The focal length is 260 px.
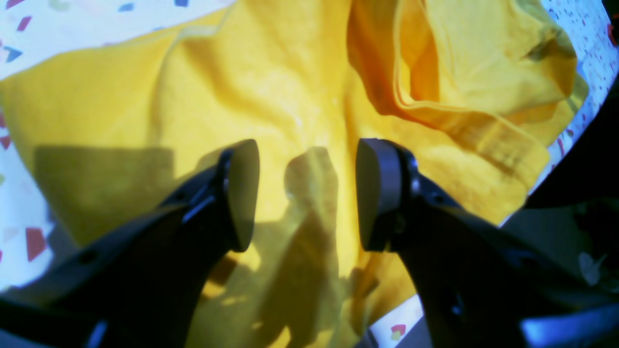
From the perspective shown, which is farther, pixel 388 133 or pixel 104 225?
pixel 388 133

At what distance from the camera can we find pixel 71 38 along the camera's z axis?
12.1 centimetres

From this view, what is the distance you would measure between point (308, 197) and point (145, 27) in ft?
0.399

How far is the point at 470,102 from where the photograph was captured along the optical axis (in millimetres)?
193

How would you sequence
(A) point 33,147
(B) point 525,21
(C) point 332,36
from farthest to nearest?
(B) point 525,21
(C) point 332,36
(A) point 33,147

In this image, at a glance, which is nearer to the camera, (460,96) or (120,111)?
(120,111)

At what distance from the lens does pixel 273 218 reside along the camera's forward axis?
127 mm

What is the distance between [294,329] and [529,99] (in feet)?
0.820

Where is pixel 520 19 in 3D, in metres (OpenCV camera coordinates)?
(0.184, -0.141, 0.232)

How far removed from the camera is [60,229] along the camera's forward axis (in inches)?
4.24

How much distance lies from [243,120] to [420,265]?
100 millimetres

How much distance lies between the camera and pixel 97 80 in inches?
4.61

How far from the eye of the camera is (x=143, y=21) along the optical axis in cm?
13.5

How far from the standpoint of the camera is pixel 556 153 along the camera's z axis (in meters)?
0.247

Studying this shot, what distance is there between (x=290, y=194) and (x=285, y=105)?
0.045 metres

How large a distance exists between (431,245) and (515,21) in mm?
264

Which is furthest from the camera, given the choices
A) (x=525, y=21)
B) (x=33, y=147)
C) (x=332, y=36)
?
(x=525, y=21)

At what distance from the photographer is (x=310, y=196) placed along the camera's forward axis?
0.434 feet

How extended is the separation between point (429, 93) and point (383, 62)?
39 millimetres

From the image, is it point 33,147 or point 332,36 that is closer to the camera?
point 33,147

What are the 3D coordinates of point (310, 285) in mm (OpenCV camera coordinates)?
(-2, 52, 125)

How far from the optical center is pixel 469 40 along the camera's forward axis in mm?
200

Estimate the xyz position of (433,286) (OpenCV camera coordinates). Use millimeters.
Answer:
(34, 32, 75)
